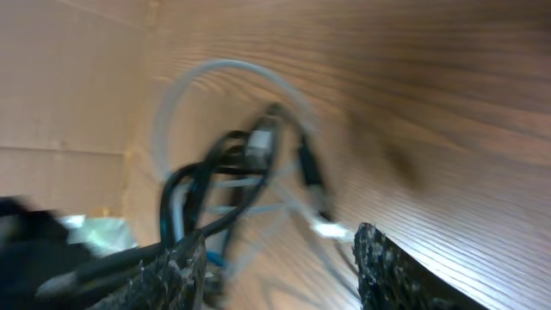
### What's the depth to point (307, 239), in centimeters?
About 30.1 cm from the camera.

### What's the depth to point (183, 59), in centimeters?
About 60.4 cm from the camera.

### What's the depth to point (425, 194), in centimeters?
About 21.4 cm from the camera.

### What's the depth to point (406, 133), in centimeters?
About 22.9 cm from the camera.

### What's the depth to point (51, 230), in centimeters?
About 12.7 cm from the camera.

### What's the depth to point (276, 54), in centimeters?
About 36.4 cm from the camera.

